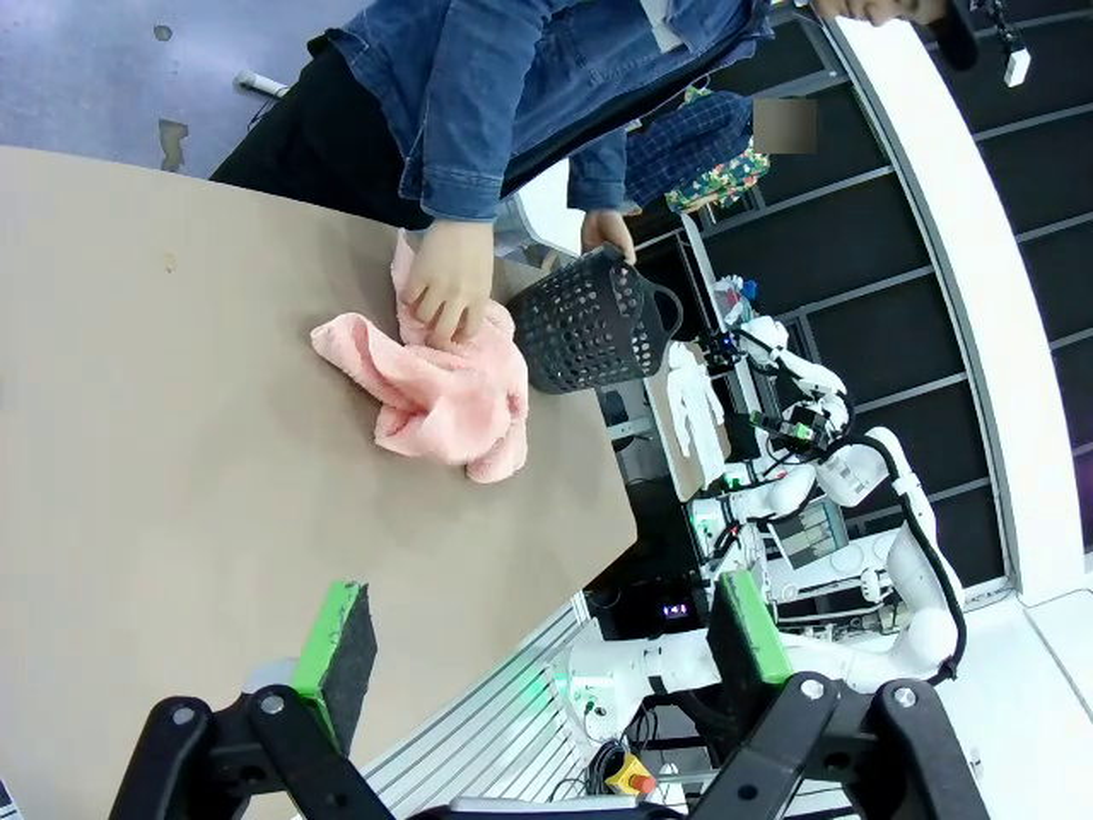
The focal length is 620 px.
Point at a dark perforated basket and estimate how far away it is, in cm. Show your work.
Location: (590, 323)
Endpoints: (575, 260), (619, 381)
Apparent size = √((619 - 575)² + (381 - 260)²) = 129 px
Actual size ≈ 20.6 cm
Distance from the camera = focal length × actual size / apparent size = 620 × 20.6 / 129 = 99.0 cm
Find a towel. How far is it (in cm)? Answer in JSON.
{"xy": [453, 409], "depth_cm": 71.7}
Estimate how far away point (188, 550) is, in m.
0.43
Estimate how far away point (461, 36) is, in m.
0.53
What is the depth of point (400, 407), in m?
0.69
